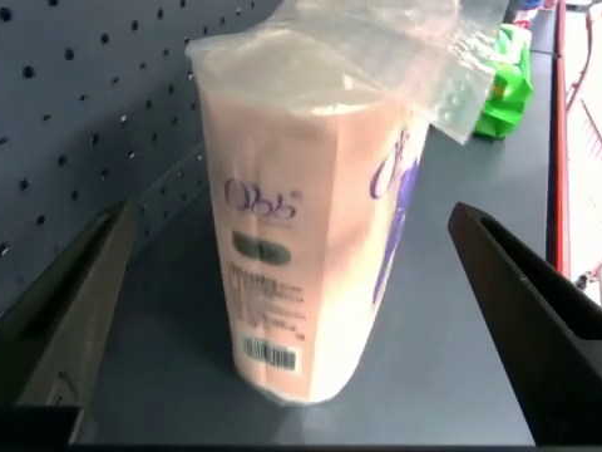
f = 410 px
Taking the spot at pixel x=470, y=224 as the reference, the spot at pixel x=422, y=328 is farther away by 0.17 m.
Between the spot at pixel x=24, y=323 and the spot at pixel x=161, y=165, the one that comes first in depth is the spot at pixel x=24, y=323.
Between the spot at pixel x=10, y=212 and the spot at pixel x=359, y=52, the lens is nearest to the spot at pixel x=359, y=52.
The spot at pixel x=359, y=52 and the spot at pixel x=80, y=355 sit about 0.11 m from each other.
Relative to the camera, the spot at pixel x=80, y=355 sits at a depth of 0.08 m.
